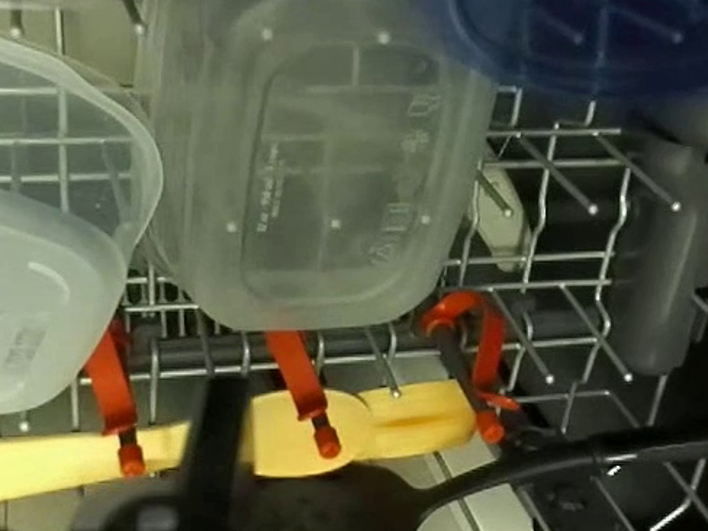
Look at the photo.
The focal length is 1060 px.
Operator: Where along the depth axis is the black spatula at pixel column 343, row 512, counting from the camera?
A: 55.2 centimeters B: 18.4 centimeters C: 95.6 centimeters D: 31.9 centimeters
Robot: A: 55.2 centimeters
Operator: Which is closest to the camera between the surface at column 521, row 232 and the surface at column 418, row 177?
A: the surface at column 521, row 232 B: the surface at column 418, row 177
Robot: B: the surface at column 418, row 177
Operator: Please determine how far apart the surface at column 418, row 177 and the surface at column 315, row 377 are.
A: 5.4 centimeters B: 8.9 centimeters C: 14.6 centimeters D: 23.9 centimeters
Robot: C: 14.6 centimeters
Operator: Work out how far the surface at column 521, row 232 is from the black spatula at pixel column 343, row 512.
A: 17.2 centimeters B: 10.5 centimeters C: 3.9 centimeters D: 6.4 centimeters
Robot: A: 17.2 centimeters
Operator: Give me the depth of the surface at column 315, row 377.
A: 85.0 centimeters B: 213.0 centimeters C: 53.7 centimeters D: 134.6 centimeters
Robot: C: 53.7 centimeters
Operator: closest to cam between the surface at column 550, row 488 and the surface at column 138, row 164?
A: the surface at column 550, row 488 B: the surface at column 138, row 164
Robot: B: the surface at column 138, row 164
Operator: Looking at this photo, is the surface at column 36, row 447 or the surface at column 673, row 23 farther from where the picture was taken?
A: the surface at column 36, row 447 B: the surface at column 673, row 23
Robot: A: the surface at column 36, row 447
